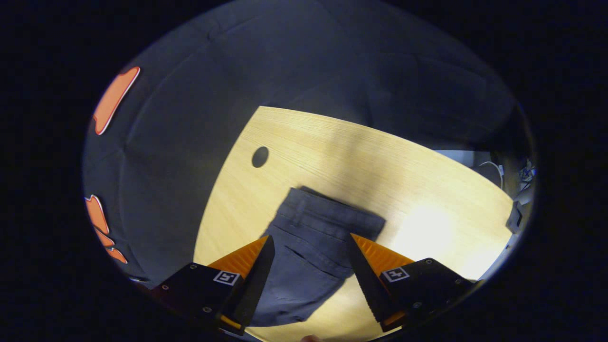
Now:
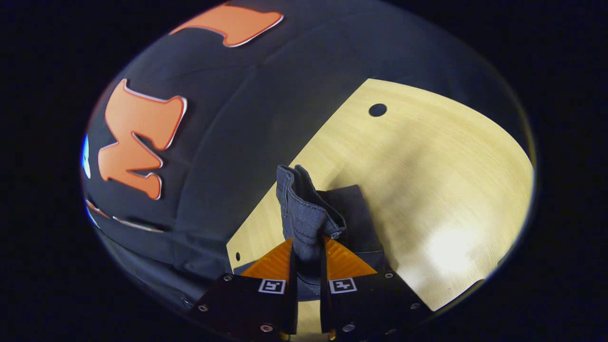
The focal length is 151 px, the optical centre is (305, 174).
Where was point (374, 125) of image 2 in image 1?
[256, 179]
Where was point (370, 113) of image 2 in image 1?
[253, 162]
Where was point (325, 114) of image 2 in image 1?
[213, 166]
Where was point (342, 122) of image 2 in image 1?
[228, 175]
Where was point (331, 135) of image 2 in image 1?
[221, 191]
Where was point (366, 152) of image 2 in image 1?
[249, 217]
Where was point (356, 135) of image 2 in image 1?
[239, 193]
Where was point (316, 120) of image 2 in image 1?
[204, 176]
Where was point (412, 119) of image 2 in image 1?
[295, 169]
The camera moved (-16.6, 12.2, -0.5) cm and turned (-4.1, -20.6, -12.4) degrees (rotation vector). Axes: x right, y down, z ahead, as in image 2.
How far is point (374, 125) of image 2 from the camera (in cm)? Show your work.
Same point in image 1: (256, 179)
Lens distortion: too large to triangulate
Depth ≈ 34.1 cm
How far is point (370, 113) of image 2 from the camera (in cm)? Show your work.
Same point in image 1: (253, 162)
Lens distortion: too large to triangulate
Depth ≈ 35.7 cm
